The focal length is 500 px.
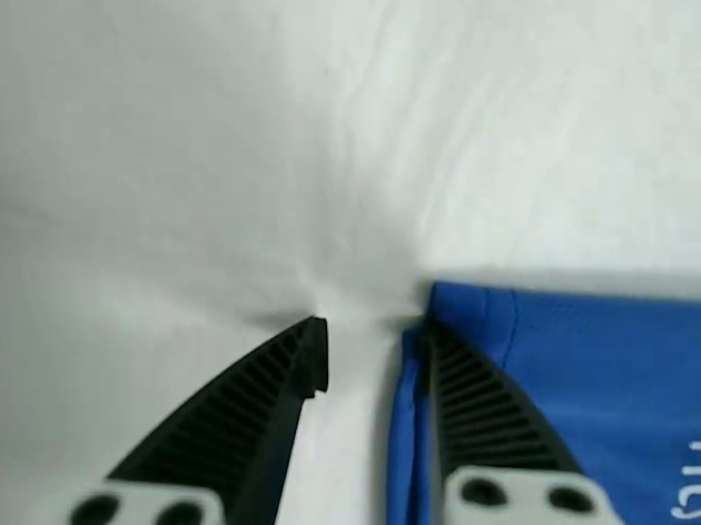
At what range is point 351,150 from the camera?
0.110m

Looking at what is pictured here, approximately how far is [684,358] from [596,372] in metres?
0.021

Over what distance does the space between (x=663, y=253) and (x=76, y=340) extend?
0.487ft

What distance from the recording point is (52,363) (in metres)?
0.134

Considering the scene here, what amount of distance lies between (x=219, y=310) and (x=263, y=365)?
25 millimetres

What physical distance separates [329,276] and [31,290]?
0.073 meters

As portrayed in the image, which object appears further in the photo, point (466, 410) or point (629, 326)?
point (629, 326)

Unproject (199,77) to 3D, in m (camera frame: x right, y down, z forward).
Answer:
(-0.030, -0.037, 0.102)

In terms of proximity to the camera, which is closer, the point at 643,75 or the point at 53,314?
the point at 643,75

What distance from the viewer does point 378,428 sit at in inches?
5.79

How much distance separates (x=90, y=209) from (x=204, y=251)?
0.027m

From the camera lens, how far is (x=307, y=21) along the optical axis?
3.79 inches

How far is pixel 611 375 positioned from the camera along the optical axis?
12.6 cm

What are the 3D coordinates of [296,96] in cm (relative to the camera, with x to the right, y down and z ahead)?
(-1.1, -3.4, 10.4)

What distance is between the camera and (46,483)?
6.10 inches

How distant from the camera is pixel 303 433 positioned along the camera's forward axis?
148 mm

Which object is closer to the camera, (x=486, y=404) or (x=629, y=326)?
(x=486, y=404)

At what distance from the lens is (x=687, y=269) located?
0.123 metres

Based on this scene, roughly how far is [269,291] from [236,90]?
48 mm

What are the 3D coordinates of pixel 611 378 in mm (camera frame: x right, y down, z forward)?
(65, 29, 126)

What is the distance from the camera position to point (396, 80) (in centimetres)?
10.2
